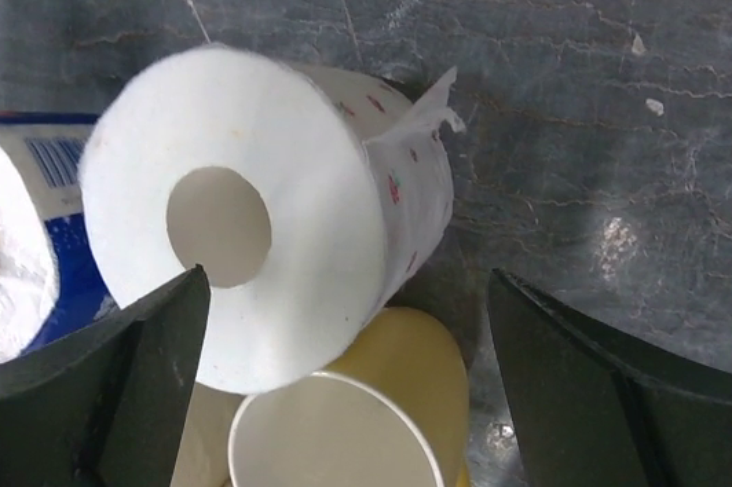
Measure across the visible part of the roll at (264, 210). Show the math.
Physical span ≈ 10.3 cm
Endpoints: (245, 392), (280, 62)
Span in the image = √((280 - 245)² + (392 - 62)²) = 332 px
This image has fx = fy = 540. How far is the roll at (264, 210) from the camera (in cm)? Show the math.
Depth = focal length × physical span / span in the image = 540 × 10.3 / 332 = 16.8 cm
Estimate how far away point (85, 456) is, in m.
0.082
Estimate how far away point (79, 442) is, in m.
0.080
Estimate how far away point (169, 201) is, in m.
0.171
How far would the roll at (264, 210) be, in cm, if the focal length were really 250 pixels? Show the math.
Depth = focal length × physical span / span in the image = 250 × 10.3 / 332 = 7.8 cm
